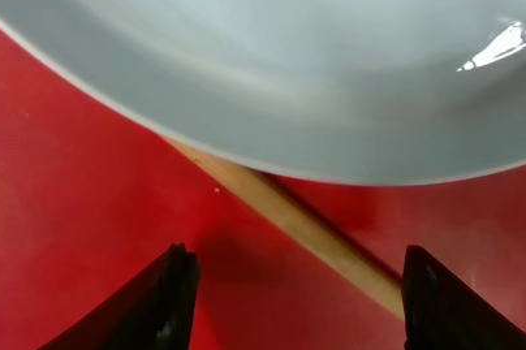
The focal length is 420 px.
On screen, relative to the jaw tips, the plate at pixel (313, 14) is higher.
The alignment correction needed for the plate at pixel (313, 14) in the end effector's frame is 0.1 inches to the right and 2.1 inches up.
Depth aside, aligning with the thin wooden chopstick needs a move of 0.0 inches to the right and 0.1 inches up.
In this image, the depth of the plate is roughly 3.5 inches.
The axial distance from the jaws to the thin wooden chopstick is 0.5 inches.
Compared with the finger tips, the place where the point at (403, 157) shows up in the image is higher.
